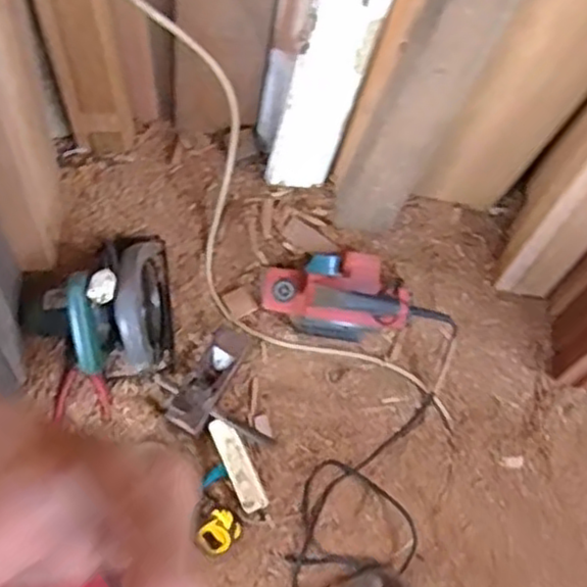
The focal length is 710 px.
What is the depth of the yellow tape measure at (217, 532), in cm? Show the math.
Endpoints: (234, 514), (203, 550)
Real size ≈ 7.9 cm
Size in the image = √((234 - 203)² + (550 - 514)²) = 48 px
Distance = focal length · real size / size in the image = 710 · 7.9 / 48 = 116.9 cm
